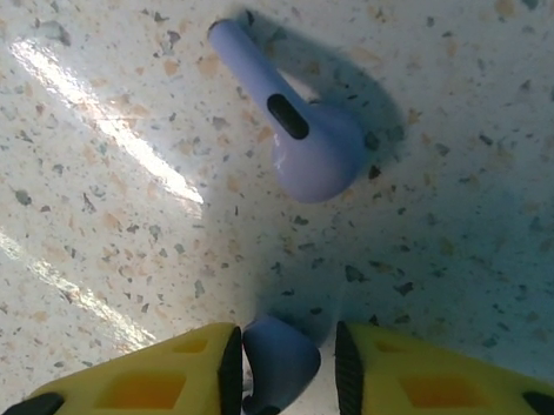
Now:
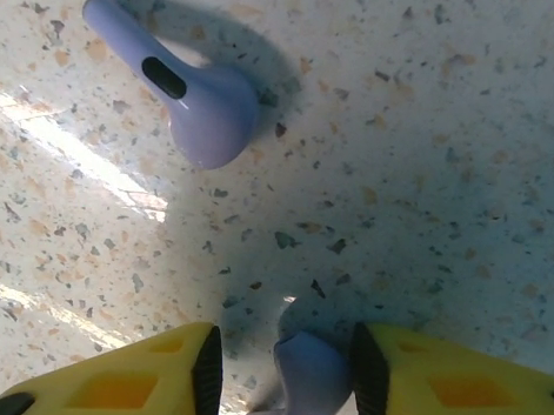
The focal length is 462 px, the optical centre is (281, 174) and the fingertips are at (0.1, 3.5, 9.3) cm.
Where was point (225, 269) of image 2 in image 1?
[289, 291]
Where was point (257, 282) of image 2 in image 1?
[317, 308]
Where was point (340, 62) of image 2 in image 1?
[448, 120]
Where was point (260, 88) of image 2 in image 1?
[364, 132]
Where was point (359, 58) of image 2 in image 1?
[467, 119]
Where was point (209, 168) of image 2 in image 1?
[304, 202]
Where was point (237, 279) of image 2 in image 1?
[298, 302]
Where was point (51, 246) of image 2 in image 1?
[120, 241]
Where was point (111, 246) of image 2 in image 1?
[180, 251]
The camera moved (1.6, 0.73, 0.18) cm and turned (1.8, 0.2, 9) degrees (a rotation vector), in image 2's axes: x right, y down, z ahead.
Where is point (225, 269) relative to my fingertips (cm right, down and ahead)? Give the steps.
In image 1: (289, 291)
Lens distortion: small
With the camera's turn undone = (289, 291) rotated by (-1.8, -0.2, -9) degrees = (307, 304)
Shift in x = 307 - 225 = 82 px
Pixels from centre = 307 - 281 = 26 px
Depth = (focal length * move right - pixels from centre * move ahead) / shift = (462 * 1.6 - 26 * 0.18) / 82 = (739.2 - 4.68) / 82 = 734.52 / 82 = 9.0 cm
Right of the camera = (x - centre x) * depth / focal length = (225 - 281) * 9.0 / 462 = -1.1 cm
Down from the camera = (y - centre y) * depth / focal length = (269 - 174) * 9.0 / 462 = 1.9 cm
From the fingertips = (right, down, depth) - fingertips = (-1.1, 1.9, 9.0) - (0.1, 3.5, 9.3) = (-1.2, -1.6, -0.3) cm
Between the fingers? maybe
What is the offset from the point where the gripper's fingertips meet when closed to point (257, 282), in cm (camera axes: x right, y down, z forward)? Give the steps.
In image 1: (317, 308)
Lens distortion: small
With the camera's turn undone = (317, 308) rotated by (-1.8, -0.2, -9) degrees = (338, 317)
Shift in x = 338 - 257 = 81 px
Pixels from centre = 338 - 281 = 57 px
Depth = (focal length * move right - pixels from centre * move ahead) / shift = (462 * 1.6 - 57 * 0.18) / 81 = (739.2 - 10.26) / 81 = 728.94 / 81 = 9.0 cm
Right of the camera = (x - centre x) * depth / focal length = (257 - 281) * 9.0 / 462 = -0.5 cm
Down from the camera = (y - centre y) * depth / focal length = (282 - 174) * 9.0 / 462 = 2.1 cm
From the fingertips = (right, down, depth) - fingertips = (-0.5, 2.1, 9.0) - (0.1, 3.5, 9.3) = (-0.6, -1.4, -0.3) cm
Between the fingers? maybe
